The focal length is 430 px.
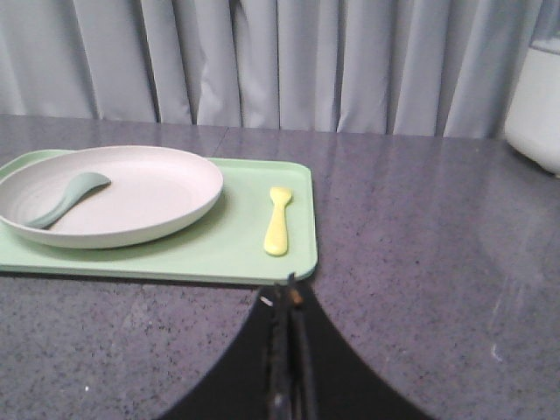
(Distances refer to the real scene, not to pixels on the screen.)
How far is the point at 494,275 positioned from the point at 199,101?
56.8 centimetres

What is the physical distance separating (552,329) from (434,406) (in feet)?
0.431

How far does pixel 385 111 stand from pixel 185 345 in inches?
22.73

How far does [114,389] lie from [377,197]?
14.18 inches

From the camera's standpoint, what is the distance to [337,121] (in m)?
0.771

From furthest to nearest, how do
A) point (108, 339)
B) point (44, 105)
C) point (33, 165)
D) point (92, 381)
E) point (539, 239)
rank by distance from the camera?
point (44, 105) > point (33, 165) > point (539, 239) > point (108, 339) > point (92, 381)

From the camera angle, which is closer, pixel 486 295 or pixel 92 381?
pixel 92 381

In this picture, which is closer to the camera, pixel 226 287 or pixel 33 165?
pixel 226 287

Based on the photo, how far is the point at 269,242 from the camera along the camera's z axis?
402 millimetres

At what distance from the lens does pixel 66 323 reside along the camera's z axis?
12.16 inches

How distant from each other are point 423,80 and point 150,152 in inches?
18.08

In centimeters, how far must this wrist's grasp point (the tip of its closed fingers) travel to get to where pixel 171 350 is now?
20.0

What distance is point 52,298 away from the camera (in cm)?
33.2

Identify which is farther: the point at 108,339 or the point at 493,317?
the point at 493,317

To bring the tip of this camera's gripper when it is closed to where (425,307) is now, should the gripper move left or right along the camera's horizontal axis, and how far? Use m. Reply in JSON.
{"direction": "right", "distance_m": 0.113}

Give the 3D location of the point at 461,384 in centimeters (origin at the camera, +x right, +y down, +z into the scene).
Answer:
(11.6, 11.6, 27.4)

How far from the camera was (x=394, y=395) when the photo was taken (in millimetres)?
66

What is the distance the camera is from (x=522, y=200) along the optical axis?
0.530 m

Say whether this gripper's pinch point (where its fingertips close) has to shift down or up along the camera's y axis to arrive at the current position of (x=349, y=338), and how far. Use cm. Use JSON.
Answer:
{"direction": "down", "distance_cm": 6.6}

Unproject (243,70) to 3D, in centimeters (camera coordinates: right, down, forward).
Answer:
(-5.8, -22.4, 74.9)

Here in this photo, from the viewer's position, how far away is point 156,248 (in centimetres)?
39.6

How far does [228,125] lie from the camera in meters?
0.777

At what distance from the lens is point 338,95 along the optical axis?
2.472 ft

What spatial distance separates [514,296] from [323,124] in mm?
475

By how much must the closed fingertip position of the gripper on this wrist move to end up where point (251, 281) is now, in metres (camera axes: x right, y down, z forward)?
(-0.024, 0.033, 0.229)

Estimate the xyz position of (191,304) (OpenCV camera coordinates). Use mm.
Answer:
(-66, 80, 333)

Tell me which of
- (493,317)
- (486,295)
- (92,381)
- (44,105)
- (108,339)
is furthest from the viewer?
(44,105)
